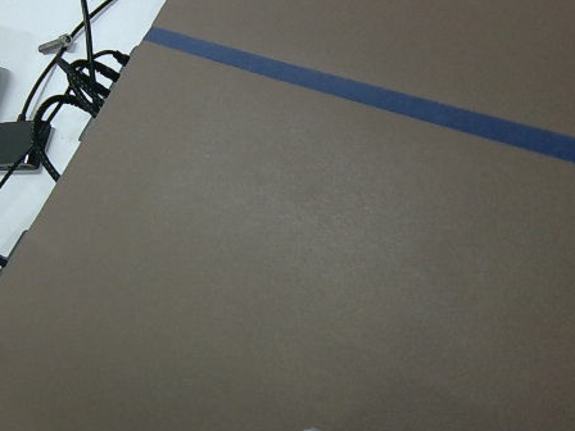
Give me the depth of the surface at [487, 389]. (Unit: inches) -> 8.4 inches.
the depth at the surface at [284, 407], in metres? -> 0.238 metres.
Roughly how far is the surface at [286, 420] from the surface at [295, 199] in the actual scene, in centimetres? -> 9.5 centimetres.
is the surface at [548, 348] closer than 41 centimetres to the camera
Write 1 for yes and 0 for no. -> 1
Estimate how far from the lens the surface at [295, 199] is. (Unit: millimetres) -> 271 millimetres.
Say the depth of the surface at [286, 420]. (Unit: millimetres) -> 236 millimetres.
